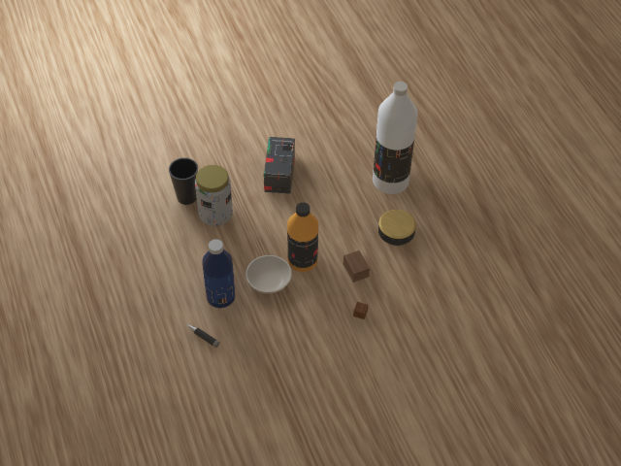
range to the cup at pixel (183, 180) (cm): 239
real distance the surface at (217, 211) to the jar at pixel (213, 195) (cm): 6
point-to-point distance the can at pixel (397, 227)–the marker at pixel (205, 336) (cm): 51
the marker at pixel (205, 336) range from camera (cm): 223
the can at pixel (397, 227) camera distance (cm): 239
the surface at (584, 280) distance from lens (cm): 235
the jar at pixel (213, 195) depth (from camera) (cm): 234
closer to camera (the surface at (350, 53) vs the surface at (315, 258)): surface at (315, 258)
